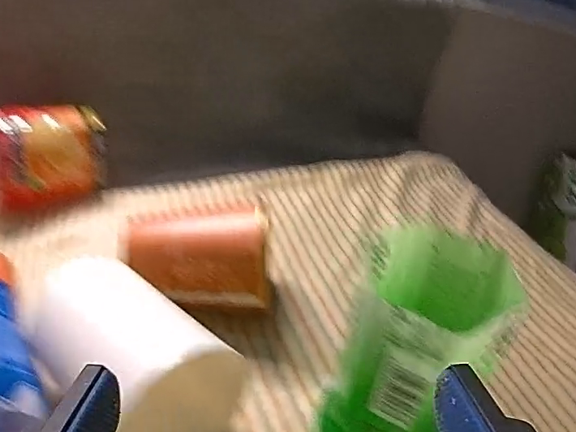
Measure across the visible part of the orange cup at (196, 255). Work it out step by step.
Physical size ≈ 5.5 cm
Opposite edges: (194, 212), (200, 308)
Size in the image = √((200 - 194)² + (308 - 212)²) = 96 px
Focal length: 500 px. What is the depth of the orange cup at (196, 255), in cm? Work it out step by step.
Distance = focal length × physical size / size in the image = 500 × 5.5 / 96 = 28.6 cm
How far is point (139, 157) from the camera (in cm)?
46.9
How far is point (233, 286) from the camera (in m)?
0.276
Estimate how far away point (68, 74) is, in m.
0.405
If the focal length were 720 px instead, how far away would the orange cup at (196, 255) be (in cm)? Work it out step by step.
Distance = focal length × physical size / size in the image = 720 × 5.5 / 96 = 41.2 cm
